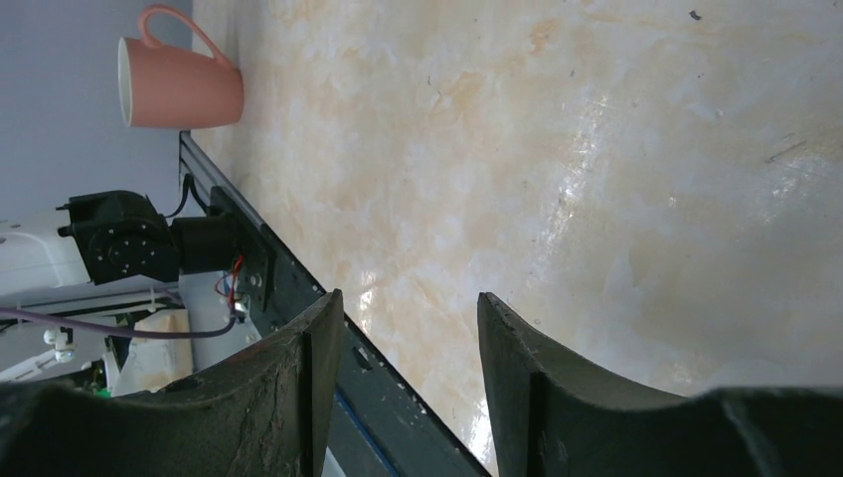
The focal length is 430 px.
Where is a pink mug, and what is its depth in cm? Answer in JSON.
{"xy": [180, 84], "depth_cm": 40.5}
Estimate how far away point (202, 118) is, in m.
0.44
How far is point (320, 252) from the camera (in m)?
0.35
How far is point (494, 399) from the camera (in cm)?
11.7
